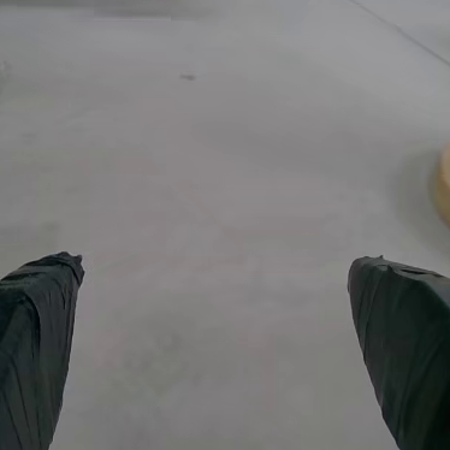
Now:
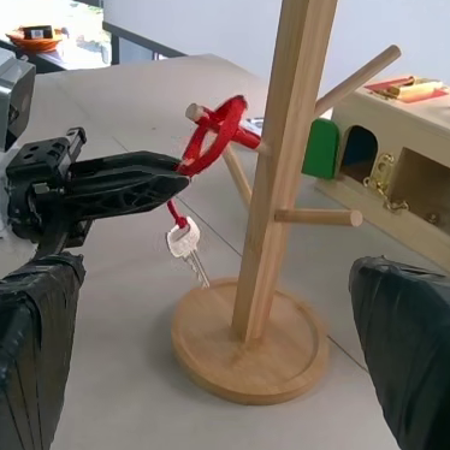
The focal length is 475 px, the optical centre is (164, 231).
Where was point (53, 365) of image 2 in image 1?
on the gripper
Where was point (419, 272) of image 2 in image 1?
on the gripper
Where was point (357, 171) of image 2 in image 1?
out of view
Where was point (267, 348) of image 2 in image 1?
out of view
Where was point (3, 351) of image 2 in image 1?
on the gripper
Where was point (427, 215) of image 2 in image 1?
out of view
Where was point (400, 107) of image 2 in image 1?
out of view
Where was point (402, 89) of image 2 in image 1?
out of view
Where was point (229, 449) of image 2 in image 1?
out of view
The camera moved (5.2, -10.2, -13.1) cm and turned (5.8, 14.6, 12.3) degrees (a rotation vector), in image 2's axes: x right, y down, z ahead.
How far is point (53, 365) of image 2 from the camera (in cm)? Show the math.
Match in image 1: it moves with the camera, so can't triangulate
Estimated depth: about 8.2 cm
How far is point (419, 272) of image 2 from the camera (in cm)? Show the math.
Match in image 1: it moves with the camera, so can't triangulate
Estimated depth: about 8.2 cm
